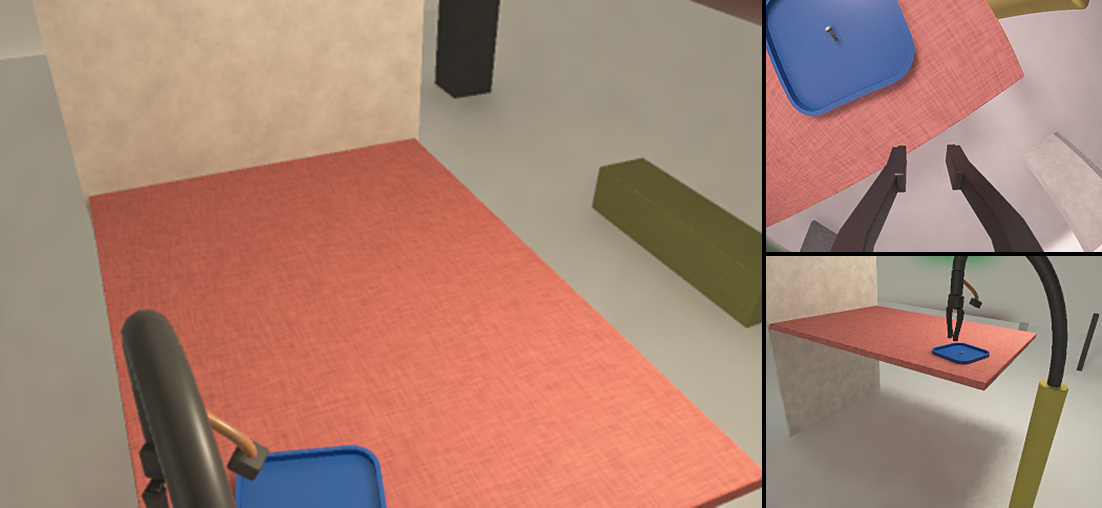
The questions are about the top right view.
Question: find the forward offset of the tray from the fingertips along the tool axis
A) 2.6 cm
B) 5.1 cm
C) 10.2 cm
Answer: C) 10.2 cm

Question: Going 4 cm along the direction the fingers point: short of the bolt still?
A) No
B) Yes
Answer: B) Yes

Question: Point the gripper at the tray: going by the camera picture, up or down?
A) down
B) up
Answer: B) up

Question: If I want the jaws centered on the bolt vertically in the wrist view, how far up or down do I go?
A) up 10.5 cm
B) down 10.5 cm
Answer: A) up 10.5 cm

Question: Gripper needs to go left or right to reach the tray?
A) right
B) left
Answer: B) left

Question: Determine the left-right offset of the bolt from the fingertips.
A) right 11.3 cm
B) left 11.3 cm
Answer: B) left 11.3 cm

